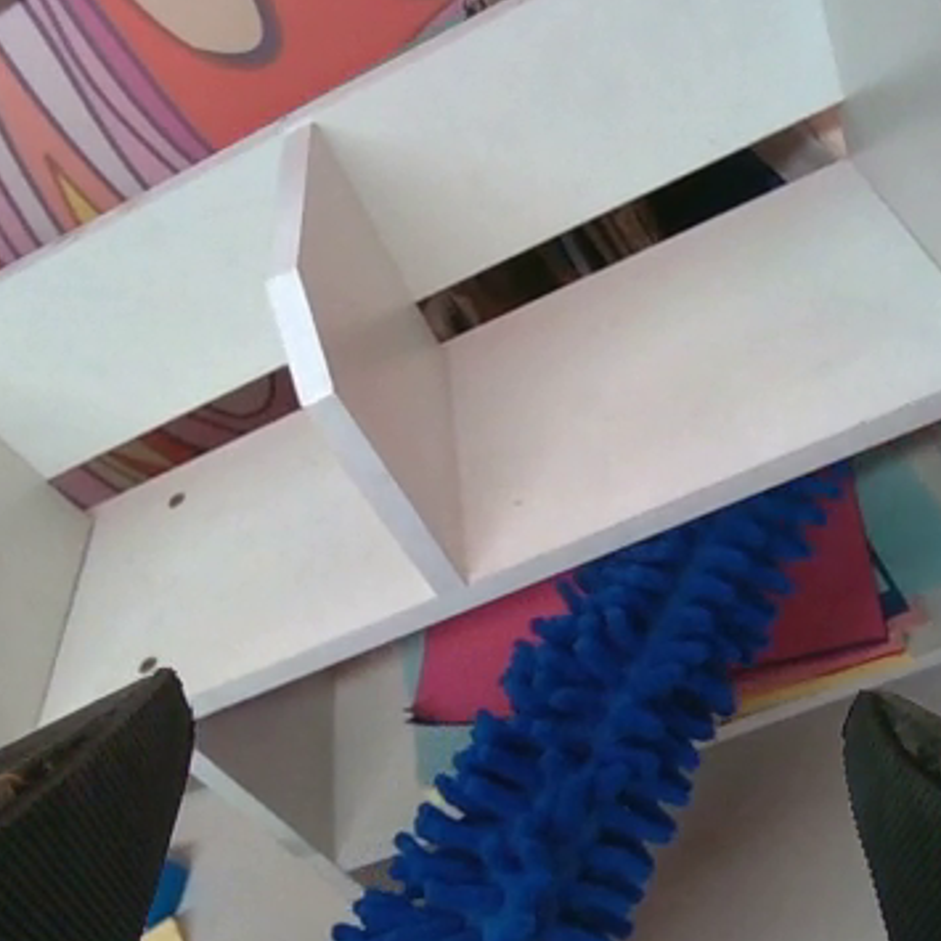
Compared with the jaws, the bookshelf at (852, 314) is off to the right.
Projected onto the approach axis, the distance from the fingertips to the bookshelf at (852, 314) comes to 21.8 cm.
